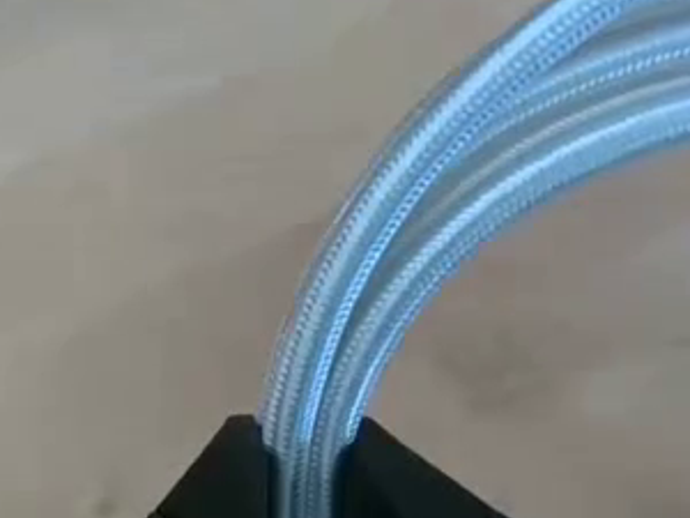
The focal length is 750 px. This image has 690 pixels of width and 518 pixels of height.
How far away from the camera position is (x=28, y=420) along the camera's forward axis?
0.217 meters

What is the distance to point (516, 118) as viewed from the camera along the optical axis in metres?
0.093

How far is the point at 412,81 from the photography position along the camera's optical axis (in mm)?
239

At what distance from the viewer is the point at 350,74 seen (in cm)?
23.6

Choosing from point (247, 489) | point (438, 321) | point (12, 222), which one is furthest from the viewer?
point (438, 321)

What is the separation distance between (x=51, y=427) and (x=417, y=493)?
0.563ft

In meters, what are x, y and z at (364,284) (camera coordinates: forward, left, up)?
(0.092, -0.002, -0.003)

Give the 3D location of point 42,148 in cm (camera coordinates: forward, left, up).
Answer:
(21.8, 9.2, 3.4)

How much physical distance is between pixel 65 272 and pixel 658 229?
0.187 meters

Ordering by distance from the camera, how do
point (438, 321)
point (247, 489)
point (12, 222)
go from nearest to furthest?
point (247, 489) → point (12, 222) → point (438, 321)

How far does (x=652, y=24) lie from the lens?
95 millimetres

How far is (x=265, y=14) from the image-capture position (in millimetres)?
231

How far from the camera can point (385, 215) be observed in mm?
89

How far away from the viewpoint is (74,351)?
219 millimetres

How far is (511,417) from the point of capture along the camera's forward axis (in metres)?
0.245

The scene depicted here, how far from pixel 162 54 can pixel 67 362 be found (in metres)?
0.099

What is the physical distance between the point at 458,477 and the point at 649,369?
7.0 centimetres

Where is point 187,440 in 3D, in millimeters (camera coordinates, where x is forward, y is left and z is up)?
(226, 49, -57)

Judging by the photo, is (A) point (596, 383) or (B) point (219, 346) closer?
(B) point (219, 346)

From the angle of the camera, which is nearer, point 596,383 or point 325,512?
point 325,512

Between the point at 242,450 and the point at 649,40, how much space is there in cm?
6.8

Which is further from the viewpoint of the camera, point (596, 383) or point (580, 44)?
point (596, 383)

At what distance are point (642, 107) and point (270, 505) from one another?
6.5 cm
